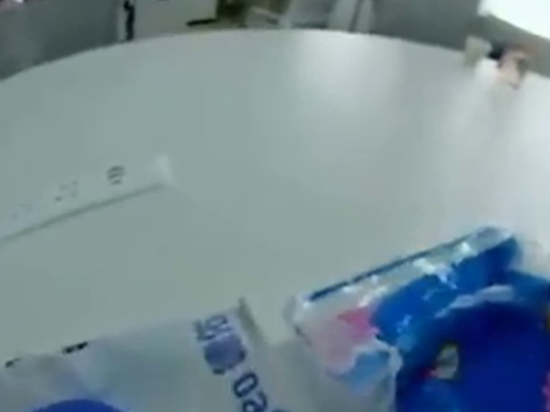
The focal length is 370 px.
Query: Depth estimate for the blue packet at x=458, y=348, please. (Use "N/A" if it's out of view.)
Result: Relative to the camera, the blue packet at x=458, y=348 sits at a depth of 134 millimetres.
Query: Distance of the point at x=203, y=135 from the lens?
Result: From the look of it, the point at x=203, y=135 is 340 millimetres from the camera.
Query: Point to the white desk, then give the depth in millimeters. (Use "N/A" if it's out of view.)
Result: x=309, y=164, 306 millimetres
